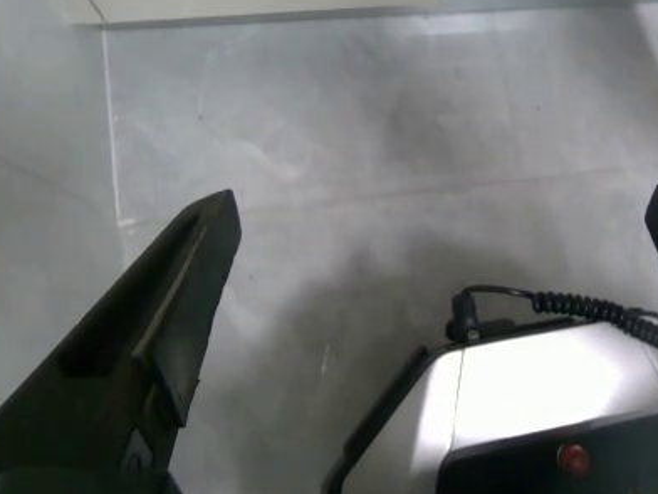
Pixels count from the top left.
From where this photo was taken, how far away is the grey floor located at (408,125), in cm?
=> 78.2 cm
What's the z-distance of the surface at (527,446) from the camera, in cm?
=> 49.0 cm
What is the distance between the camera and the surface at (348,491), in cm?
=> 50.3 cm
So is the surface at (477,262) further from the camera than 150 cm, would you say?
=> nope
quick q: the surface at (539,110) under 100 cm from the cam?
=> yep
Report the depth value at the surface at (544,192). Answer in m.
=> 0.779 m
